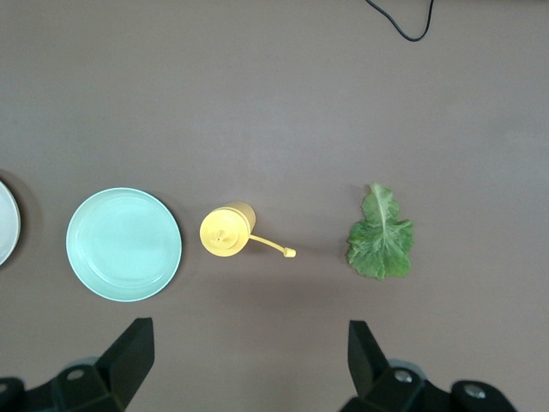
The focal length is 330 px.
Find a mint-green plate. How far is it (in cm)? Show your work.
Pixel: (124, 248)
Edges: (66, 245), (181, 245)
Apparent span = 181 − 66 = 115 px
True span ≈ 19.7 cm
Distance from the camera = focal length × true span / apparent span = 330 × 19.7 / 115 = 56.5 cm
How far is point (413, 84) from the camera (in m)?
0.570
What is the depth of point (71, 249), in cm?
56.8
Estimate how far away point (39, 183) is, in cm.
58.4
